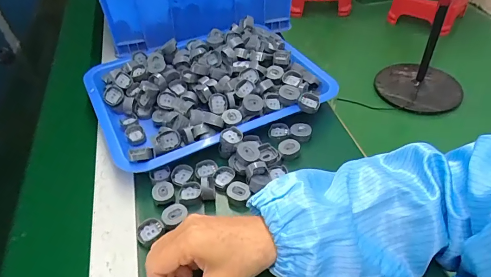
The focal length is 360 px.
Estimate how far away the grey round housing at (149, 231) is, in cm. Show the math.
Edges: (138, 242), (161, 221)
True size ~ 3.4 cm
Size in the image = sqrt((161 - 138)**2 + (242 - 221)**2) = 31 px
Depth = focal length * true size / size in the image = 360 * 3.4 / 31 = 39.5 cm
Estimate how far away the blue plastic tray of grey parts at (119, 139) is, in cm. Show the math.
Edges: (91, 67), (335, 96)
True size ~ 37.9 cm
Size in the image = sqrt((335 - 91)**2 + (96 - 67)**2) = 246 px
Depth = focal length * true size / size in the image = 360 * 37.9 / 246 = 55.5 cm
